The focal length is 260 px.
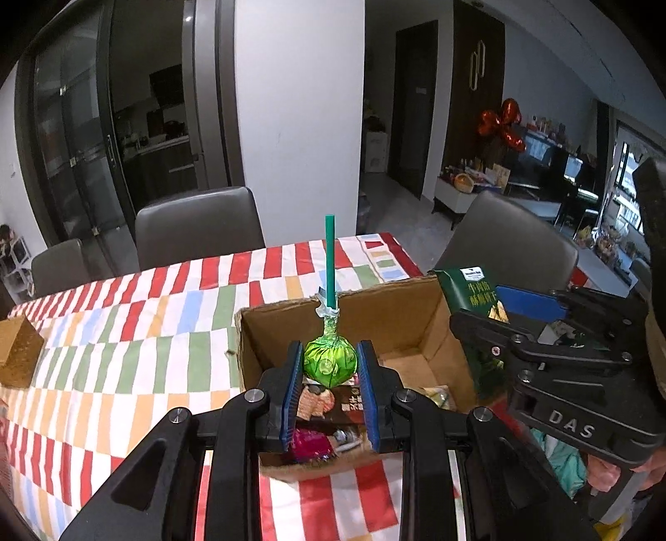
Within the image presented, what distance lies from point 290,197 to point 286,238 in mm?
248

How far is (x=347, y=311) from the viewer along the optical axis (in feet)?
0.851

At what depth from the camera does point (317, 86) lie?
0.917m

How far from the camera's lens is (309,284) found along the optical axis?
0.481 meters

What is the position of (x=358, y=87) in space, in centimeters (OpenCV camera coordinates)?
(13.5, -93.1, 95.0)

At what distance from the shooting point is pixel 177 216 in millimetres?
582

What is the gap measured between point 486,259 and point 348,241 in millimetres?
409

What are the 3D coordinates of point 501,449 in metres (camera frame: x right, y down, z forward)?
(0.048, 0.047, 0.048)

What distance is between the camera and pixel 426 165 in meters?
2.393

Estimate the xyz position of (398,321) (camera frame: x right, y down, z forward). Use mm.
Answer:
(83, 46, 297)

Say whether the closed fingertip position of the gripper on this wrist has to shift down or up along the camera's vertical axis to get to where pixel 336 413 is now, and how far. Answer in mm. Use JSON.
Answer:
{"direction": "down", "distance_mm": 82}

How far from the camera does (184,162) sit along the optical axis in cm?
257.3

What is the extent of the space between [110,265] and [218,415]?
1.923 metres

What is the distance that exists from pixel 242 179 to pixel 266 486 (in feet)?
4.083

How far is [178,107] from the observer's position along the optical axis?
228.7cm

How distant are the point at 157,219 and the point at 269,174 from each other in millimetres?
722

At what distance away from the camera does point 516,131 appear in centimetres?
177.3

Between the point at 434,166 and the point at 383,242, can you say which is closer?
the point at 383,242

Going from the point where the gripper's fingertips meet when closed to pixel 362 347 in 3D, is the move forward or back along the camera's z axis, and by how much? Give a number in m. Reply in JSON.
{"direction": "back", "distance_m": 0.018}

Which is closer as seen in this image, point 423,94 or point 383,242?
point 383,242

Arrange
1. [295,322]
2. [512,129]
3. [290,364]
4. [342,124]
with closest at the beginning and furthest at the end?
1. [290,364]
2. [295,322]
3. [342,124]
4. [512,129]

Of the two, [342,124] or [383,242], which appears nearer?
[383,242]

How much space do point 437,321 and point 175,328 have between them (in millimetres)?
421

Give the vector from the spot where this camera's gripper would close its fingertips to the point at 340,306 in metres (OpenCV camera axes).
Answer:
(0.011, -0.012, 0.120)

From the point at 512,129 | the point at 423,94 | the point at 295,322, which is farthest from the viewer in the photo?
the point at 423,94

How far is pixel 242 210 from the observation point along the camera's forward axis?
625mm

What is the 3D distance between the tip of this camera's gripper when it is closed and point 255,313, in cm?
11.9
